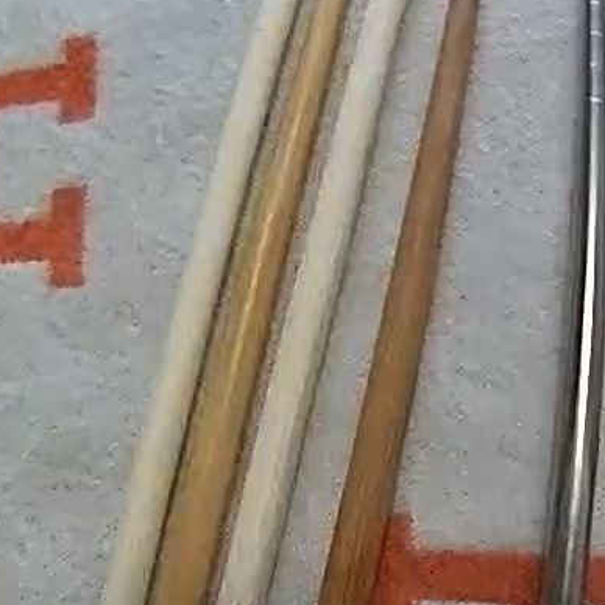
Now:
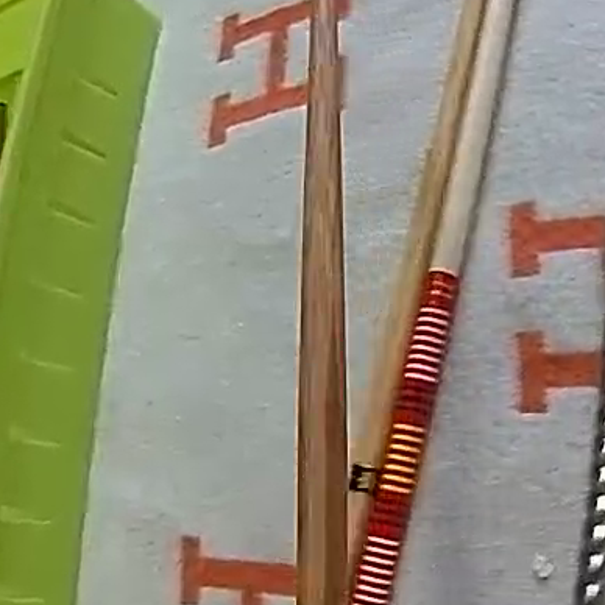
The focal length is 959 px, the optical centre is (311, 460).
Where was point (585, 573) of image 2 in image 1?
out of view
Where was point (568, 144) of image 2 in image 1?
[471, 425]
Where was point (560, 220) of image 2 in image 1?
[451, 553]
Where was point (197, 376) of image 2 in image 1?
out of view
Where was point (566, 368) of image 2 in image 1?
out of view
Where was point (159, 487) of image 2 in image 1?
out of view
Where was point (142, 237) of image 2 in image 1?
out of view
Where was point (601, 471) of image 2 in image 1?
out of view
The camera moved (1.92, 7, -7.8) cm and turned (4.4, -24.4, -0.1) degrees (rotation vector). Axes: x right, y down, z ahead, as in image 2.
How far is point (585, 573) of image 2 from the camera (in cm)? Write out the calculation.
Same point in image 1: out of view, so can't triangulate
Depth by eye ≈ 16.9 cm
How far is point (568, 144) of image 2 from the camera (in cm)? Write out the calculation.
Same point in image 1: (471, 425)
Lens distortion: too large to triangulate
Depth by eye ≈ 18.5 cm
